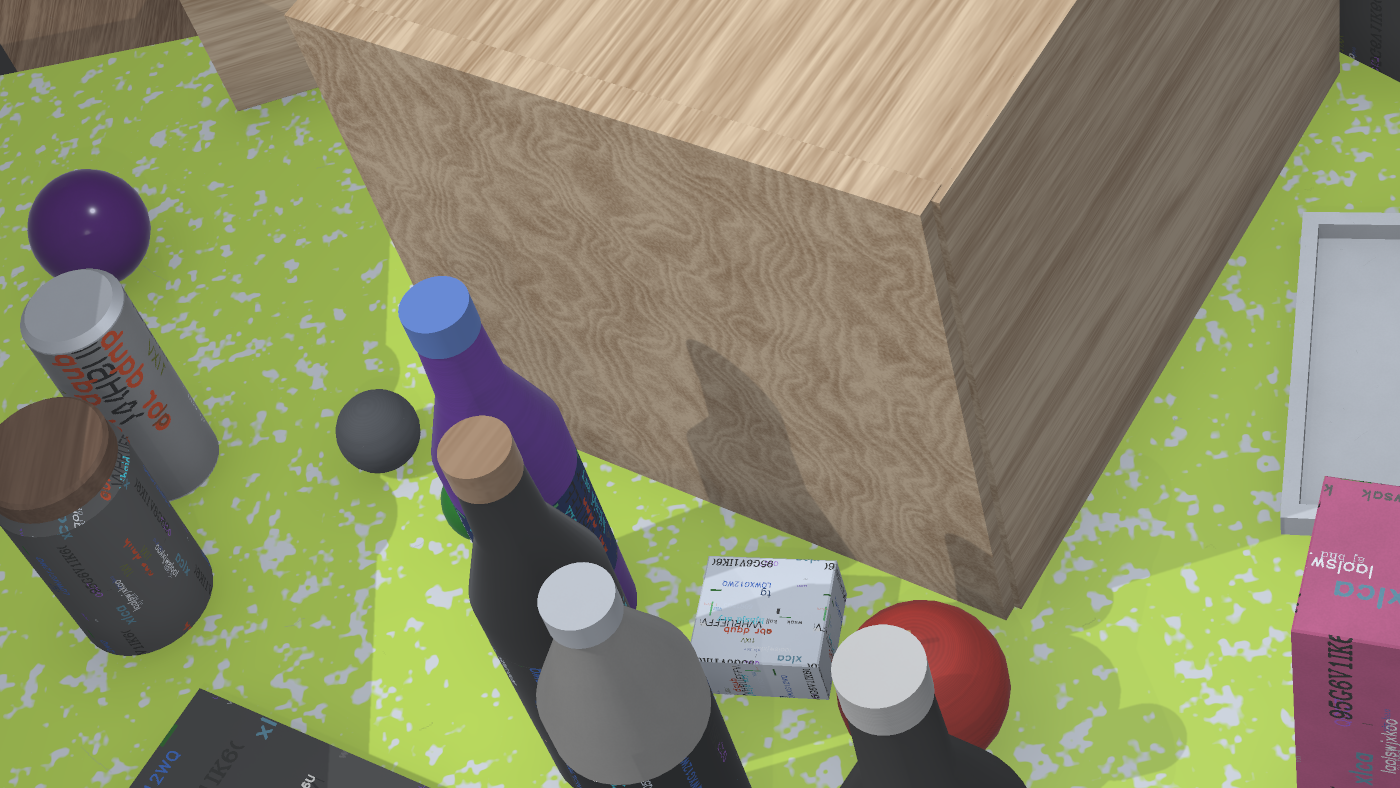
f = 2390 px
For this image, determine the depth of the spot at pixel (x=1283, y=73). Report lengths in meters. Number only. 1.170
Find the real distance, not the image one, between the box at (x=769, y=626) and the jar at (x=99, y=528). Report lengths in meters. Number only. 0.313
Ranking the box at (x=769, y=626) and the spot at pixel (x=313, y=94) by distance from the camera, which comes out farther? spot at pixel (x=313, y=94)
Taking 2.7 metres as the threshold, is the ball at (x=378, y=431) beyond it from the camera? no
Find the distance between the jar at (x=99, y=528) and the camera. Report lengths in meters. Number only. 1.104
